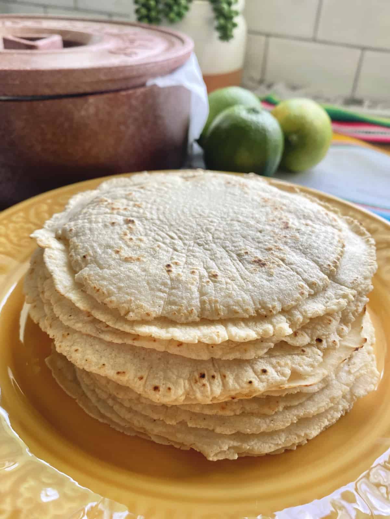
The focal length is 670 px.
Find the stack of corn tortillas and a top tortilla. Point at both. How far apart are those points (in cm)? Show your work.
Stack of corn tortillas: at (207, 311), depth ≈ 29.9 cm
Top tortilla: at (195, 245), depth ≈ 32.1 cm
Offset across the image ≈ 3.0 cm
Depth offset = 32.1 − 29.9 = 2.2 cm
Total distance = √(offset across the image² + depth offset²) = √(3.0² + 2.2²) = 3.7 cm
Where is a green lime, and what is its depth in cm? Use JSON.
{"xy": [244, 141], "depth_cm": 44.1}
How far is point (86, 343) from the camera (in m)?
0.30
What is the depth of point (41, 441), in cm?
29.7
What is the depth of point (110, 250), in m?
0.32
